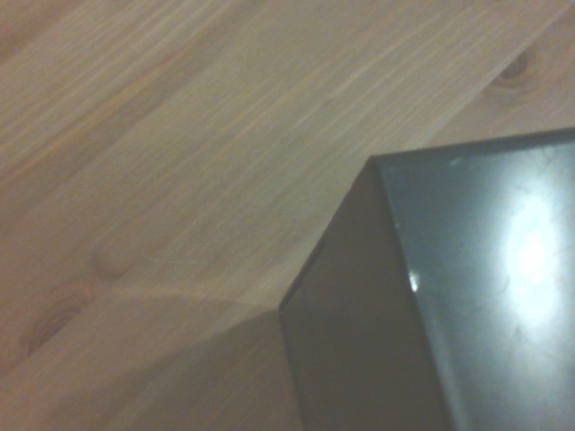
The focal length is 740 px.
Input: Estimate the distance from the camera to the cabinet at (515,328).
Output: 5.8 inches
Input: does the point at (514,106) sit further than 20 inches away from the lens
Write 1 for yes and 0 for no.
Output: 0
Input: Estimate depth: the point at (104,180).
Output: 12.5 inches
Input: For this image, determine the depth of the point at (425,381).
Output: 5.7 inches
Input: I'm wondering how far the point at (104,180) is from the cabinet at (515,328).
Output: 8.4 inches
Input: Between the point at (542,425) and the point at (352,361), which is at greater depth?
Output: The point at (352,361)
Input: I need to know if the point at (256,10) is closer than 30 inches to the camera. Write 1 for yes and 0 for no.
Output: 1
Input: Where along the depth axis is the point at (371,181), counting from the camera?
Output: 6.1 inches
